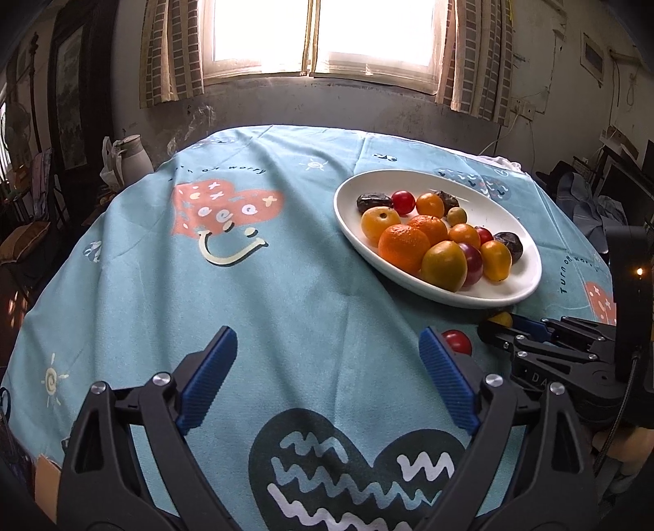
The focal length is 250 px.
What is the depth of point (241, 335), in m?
0.170
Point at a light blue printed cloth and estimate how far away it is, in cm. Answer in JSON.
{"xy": [328, 413], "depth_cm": 13.5}
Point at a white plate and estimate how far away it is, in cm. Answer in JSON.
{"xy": [484, 213], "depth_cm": 31.4}
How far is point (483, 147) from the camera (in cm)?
95.4
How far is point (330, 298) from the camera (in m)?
0.203
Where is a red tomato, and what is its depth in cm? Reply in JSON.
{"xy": [403, 199], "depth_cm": 28.9}
